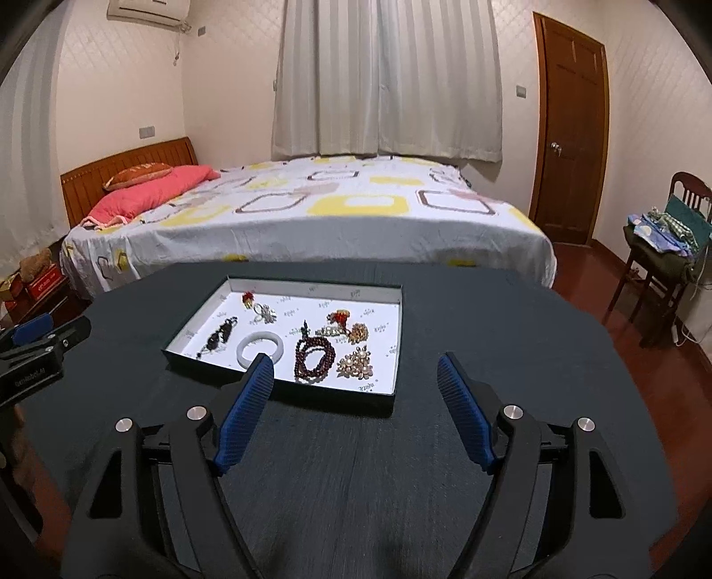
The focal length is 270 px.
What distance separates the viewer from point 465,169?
69.36 inches

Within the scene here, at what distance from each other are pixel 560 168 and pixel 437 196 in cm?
173.8

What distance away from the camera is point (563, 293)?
4.385 ft

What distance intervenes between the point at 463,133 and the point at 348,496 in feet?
6.590

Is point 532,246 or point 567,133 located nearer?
point 532,246

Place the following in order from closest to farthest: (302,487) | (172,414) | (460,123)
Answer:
1. (302,487)
2. (172,414)
3. (460,123)

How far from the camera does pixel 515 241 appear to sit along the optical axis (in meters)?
0.578

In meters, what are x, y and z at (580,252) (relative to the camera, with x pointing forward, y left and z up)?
(1.815, -1.993, 0.307)

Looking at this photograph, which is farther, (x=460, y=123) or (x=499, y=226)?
(x=460, y=123)

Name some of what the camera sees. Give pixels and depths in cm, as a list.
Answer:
- dark felt-like table (512, 321): 40.2 cm

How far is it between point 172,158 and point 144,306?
1.880 m

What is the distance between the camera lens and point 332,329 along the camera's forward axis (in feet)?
1.300

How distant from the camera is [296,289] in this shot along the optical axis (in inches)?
18.42

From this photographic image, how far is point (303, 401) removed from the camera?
0.973 feet

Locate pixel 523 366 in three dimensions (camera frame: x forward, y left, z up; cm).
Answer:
(31.9, -23.3, -11.0)

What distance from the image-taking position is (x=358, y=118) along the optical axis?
63.80 inches

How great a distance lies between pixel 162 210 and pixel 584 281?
2.502m

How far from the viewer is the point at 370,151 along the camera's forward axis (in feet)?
5.673
